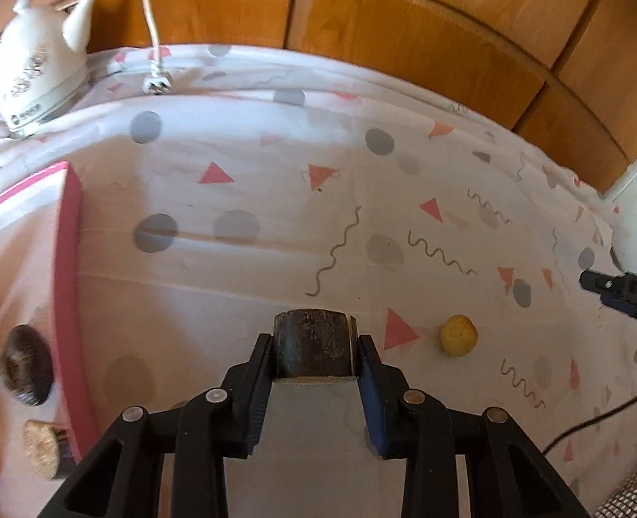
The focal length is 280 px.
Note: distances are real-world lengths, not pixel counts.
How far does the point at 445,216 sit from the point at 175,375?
24.2 cm

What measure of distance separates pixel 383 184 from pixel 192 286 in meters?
0.175

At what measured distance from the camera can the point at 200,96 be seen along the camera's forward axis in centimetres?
20.9

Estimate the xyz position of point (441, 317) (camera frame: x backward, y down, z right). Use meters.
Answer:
(-0.181, 0.040, 0.086)

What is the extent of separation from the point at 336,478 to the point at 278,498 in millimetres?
32

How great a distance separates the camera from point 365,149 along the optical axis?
0.833ft

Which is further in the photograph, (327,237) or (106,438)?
(327,237)

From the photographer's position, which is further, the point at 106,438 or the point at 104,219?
the point at 104,219

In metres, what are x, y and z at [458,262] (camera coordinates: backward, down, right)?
(-0.212, 0.003, 0.115)

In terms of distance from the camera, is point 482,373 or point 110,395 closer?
point 110,395

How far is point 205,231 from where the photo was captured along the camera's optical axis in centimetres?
17.0

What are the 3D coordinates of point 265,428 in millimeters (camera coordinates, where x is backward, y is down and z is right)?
(-121, 84, -26)

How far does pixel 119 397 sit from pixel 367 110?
30.3 cm

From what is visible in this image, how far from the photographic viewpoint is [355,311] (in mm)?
168

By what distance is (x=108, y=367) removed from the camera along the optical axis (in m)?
0.112

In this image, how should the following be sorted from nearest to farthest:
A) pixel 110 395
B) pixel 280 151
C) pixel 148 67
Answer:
pixel 110 395 < pixel 280 151 < pixel 148 67

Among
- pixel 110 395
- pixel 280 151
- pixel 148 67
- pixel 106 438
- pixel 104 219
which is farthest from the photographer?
pixel 148 67

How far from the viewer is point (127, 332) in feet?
0.412

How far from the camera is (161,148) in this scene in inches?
7.80

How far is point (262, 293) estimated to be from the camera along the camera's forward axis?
6.27 inches

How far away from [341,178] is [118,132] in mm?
207

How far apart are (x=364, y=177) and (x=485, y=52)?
29.7 centimetres

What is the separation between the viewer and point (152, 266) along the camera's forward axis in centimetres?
14.9
